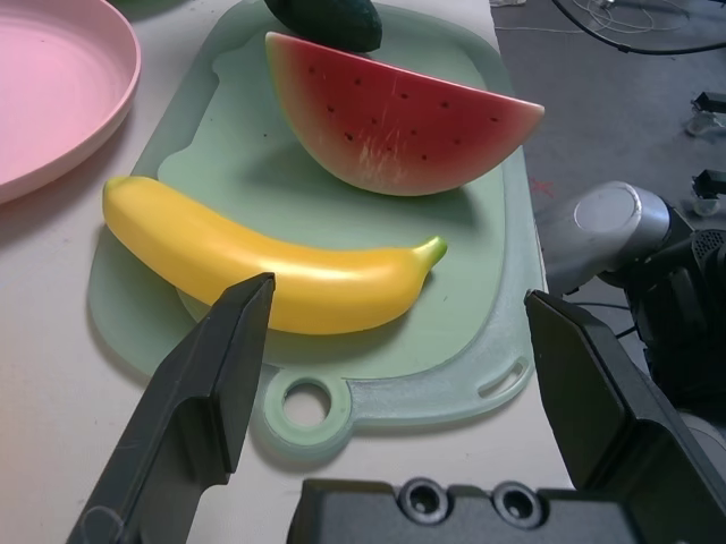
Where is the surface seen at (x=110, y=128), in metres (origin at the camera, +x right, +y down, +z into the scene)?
(-0.125, -0.073, 0.221)

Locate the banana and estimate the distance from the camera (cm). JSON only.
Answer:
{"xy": [306, 272], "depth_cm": 17.5}

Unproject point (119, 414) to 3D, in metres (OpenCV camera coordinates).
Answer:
(-0.092, 0.053, 0.170)

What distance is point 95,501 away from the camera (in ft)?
0.202

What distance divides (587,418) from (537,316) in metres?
0.033

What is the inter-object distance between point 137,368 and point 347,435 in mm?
88

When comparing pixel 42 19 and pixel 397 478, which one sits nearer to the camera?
pixel 397 478

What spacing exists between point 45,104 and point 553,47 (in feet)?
6.375

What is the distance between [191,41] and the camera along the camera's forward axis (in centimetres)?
30.4

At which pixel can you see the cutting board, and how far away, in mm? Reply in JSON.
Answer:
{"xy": [262, 215], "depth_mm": 227}

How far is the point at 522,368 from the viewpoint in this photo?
19.8 cm

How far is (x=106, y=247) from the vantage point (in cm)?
20.6

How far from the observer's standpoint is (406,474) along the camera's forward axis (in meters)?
0.170

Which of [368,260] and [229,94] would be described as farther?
[229,94]

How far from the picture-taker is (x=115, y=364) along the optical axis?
179mm

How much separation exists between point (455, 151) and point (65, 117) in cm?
21.1

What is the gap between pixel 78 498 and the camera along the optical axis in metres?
0.153

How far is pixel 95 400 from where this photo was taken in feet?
0.562

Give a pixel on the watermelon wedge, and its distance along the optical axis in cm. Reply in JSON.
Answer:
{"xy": [397, 125], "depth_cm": 21.3}

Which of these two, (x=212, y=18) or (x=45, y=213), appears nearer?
(x=45, y=213)
